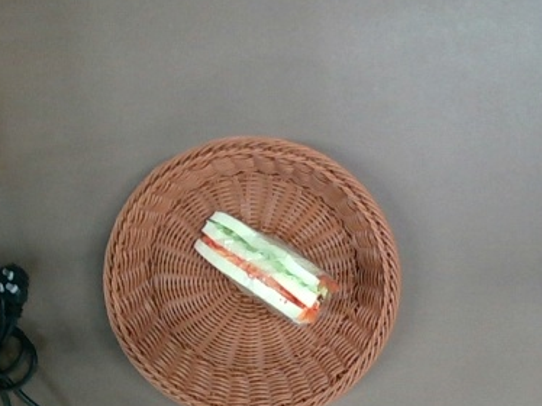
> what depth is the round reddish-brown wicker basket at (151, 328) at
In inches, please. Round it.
Approximately 23in.
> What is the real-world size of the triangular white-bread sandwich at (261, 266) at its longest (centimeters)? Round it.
around 14cm
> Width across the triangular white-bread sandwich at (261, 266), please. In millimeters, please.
Around 52mm, I'd say.
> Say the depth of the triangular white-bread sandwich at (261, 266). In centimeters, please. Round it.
52cm.
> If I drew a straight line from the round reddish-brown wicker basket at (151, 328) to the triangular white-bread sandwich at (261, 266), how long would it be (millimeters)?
Around 155mm, point to point.
